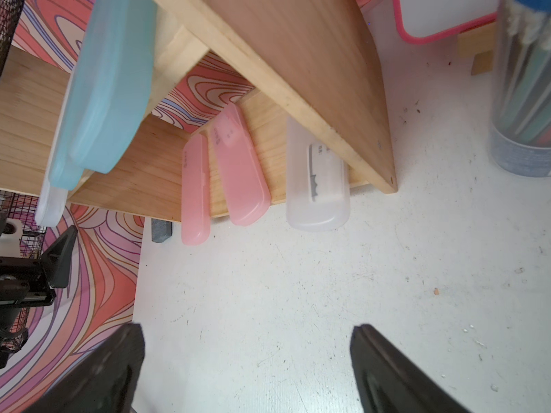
1. Give me the depth of pixel (510, 183). In mm, please. A rough figure will do. Answer in a sentence.
Pixel (510, 183) is at a depth of 244 millimeters.
2. Give me the depth of pixel (41, 93). In mm, please. A rough figure will do. Answer in a sentence.
Pixel (41, 93) is at a depth of 318 millimeters.
3. Give me the depth of pixel (349, 112). In mm, please. A rough figure will do. Answer in a sentence.
Pixel (349, 112) is at a depth of 201 millimeters.
4. Give me the depth of pixel (150, 269). In mm, please. A rough figure will do. Answer in a sentence.
Pixel (150, 269) is at a depth of 679 millimeters.
5. Give me the depth of pixel (501, 180). In mm, please. A rough figure will do. Answer in a sentence.
Pixel (501, 180) is at a depth of 248 millimeters.
6. Give me the depth of pixel (81, 366). In mm, please. A rough figure will do. Answer in a sentence.
Pixel (81, 366) is at a depth of 66 millimeters.
